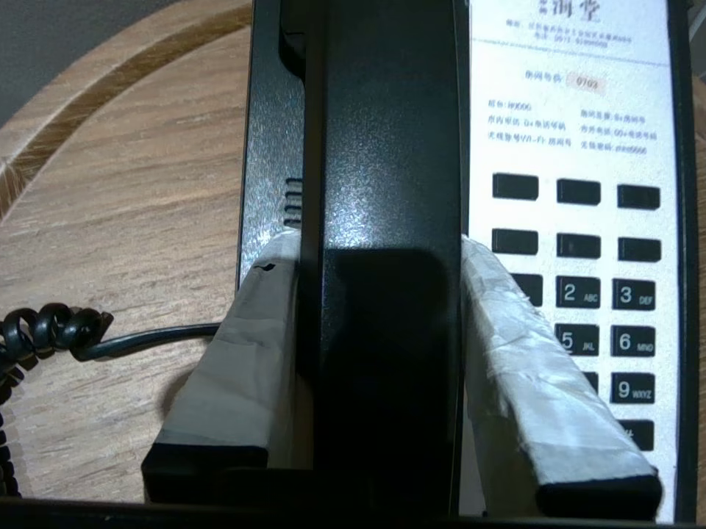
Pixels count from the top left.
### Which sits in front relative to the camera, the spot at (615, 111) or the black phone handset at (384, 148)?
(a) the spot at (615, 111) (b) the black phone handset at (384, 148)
b

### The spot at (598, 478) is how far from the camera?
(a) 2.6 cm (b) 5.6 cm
b

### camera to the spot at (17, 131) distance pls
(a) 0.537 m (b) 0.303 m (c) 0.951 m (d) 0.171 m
d

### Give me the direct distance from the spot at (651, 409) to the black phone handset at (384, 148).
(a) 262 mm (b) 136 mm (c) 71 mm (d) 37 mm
b

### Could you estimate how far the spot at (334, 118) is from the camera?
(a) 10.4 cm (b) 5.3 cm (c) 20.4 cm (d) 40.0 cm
a

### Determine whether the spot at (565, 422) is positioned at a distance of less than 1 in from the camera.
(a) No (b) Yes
a

